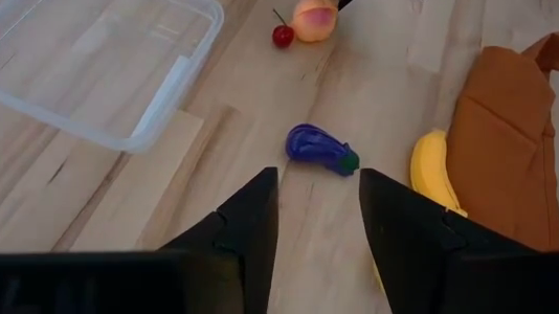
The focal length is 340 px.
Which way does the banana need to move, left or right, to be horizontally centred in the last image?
left

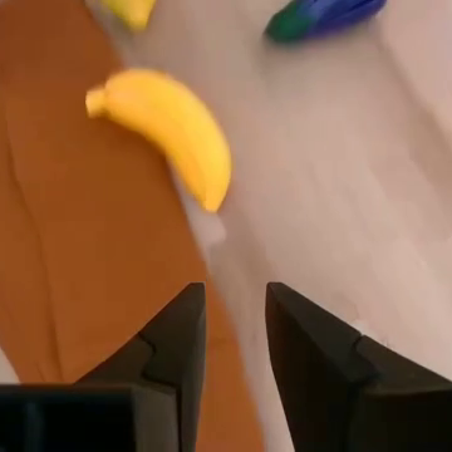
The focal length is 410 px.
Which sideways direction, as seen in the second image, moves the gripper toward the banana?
left

